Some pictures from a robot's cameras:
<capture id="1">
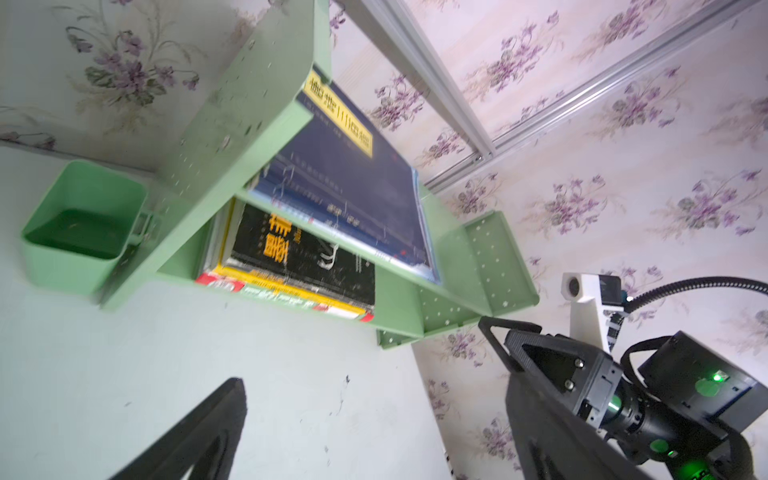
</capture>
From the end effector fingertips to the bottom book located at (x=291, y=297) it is 25 centimetres.
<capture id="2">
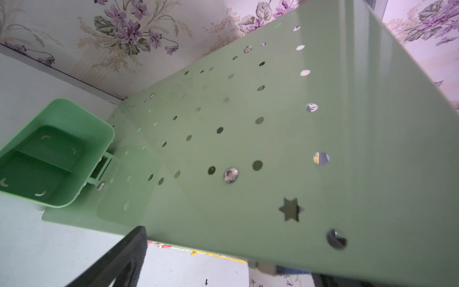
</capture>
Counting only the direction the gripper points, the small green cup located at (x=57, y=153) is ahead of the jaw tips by 13 centimetres.
